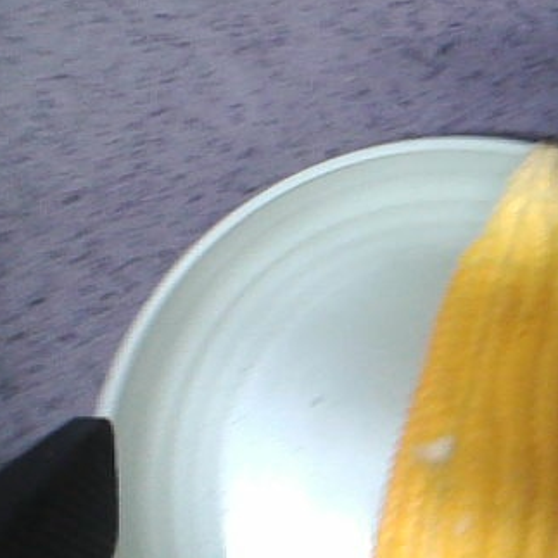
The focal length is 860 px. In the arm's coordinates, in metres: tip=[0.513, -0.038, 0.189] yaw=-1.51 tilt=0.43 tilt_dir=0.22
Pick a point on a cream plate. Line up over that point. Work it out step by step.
Cream plate: at (261, 382)
Where the gripper would land: (401, 412)
Gap right in the image ≈ -0.041 m
Gap up in the image ≈ 0.004 m
Image right, in the arm's axes = (cos(yaw), sin(yaw)) = (cos(-1.51), sin(-1.51)) = (0.061, -0.998)
Image up, in the arm's axes = (-sin(yaw), cos(yaw)) = (0.998, 0.061)
Move = gap right · image right + gap up · image up = -0.041 · (0.061, -0.998) + 0.004 · (0.998, 0.061) = (0.001, 0.041) m
New position = tip + move = (0.513, -0.038) + (0.001, 0.041) = (0.514, 0.003) m
Length of the move = √(0.001² + 0.041²) = 0.041 m
Lined up before moving (within 0.02 m)? 0.041 ≥ 0.02, so no
